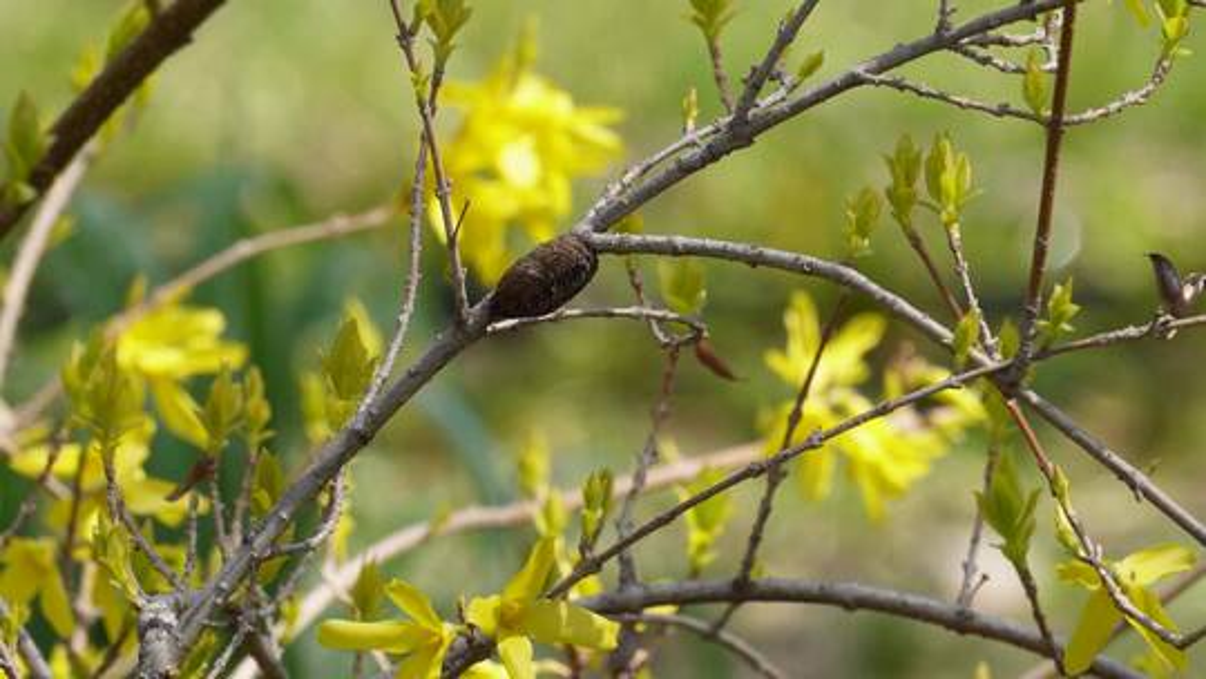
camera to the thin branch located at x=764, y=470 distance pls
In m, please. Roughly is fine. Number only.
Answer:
0.50
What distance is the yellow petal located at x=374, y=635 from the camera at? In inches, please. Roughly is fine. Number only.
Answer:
19
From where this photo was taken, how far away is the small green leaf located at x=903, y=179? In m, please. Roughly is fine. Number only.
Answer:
0.52
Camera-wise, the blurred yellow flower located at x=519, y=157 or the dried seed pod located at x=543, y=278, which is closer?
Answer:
dried seed pod
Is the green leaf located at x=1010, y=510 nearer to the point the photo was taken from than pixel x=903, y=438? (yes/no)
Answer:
Yes.
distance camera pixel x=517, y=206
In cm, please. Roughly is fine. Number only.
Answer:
73
